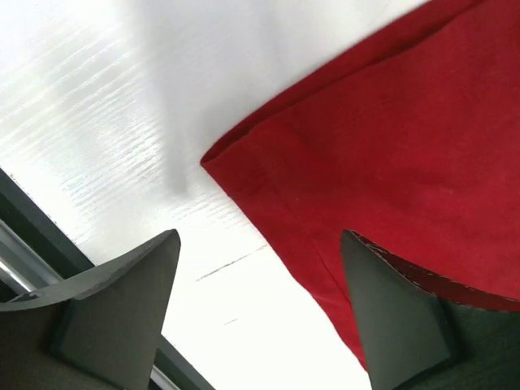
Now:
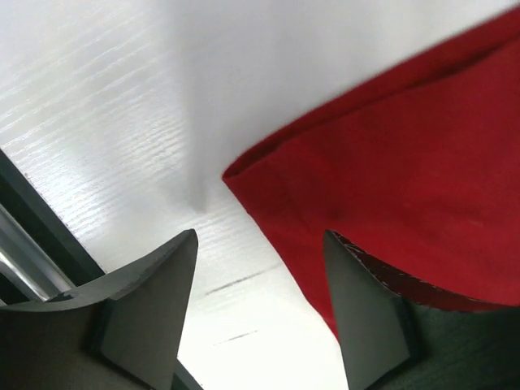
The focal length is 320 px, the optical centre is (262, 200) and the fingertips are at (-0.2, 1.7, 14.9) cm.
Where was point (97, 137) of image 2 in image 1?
[78, 134]
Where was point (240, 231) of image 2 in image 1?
[224, 216]
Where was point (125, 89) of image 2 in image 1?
[100, 86]
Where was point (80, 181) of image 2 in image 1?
[65, 178]
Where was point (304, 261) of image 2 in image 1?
[288, 240]
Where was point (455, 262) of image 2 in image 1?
[431, 230]
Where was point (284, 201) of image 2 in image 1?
[262, 181]
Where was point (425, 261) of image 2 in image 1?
[403, 231]
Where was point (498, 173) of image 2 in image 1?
[463, 142]
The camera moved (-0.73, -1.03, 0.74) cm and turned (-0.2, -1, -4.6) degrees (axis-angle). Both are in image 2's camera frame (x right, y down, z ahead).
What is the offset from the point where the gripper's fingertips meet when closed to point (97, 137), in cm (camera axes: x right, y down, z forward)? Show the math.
Same point in image 1: (78, 134)
Lens distortion: small
Corrected for the turn = (78, 134) rotated by (0.2, 1, 4.6) degrees = (91, 119)
Disparity in y = 119 − 137 = -18 px
Pixels from centre = 119 − 200 = -81 px
Depth = (focal length × move down − pixels from centre × move ahead) / disparity = (320 × (-1.03) − (-81) × 0.74) / (-18) = (-329.6 − (-59.94)) / (-18) = -269.66 / (-18) = 15.0 cm
Right of the camera = (x − centre x) × depth / focal length = (97 − 262) × 15.0 / 320 = -7.7 cm
Down from the camera = (y − centre y) × depth / focal length = (137 − 200) × 15.0 / 320 = -3.0 cm
From the fingertips = (right, down, depth) − fingertips = (-7.7, -3.0, 15.0) − (-0.2, 1.7, 14.9) = (-7.5, -4.7, 0.1) cm
Between the fingers? no
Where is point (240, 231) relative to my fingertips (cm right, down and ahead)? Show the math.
Same point in image 1: (224, 216)
Lens distortion: small
Corrected for the turn = (224, 216) rotated by (0.2, 1, 4.6) degrees = (229, 212)
Disparity in y = 212 − 231 = -19 px
Pixels from centre = 212 − 200 = 12 px
Depth = (focal length × move down − pixels from centre × move ahead) / disparity = (320 × (-1.03) − 12 × 0.74) / (-19) = (-329.6 − 8.88) / (-19) = -338.48 / (-19) = 17.8 cm
Right of the camera = (x − centre x) × depth / focal length = (240 − 262) × 17.8 / 320 = -1.2 cm
Down from the camera = (y − centre y) × depth / focal length = (231 − 200) × 17.8 / 320 = 1.7 cm
From the fingertips = (right, down, depth) − fingertips = (-1.2, 1.7, 17.8) − (-0.2, 1.7, 14.9) = (-1.0, 0.0, 2.9) cm
Between the fingers? no
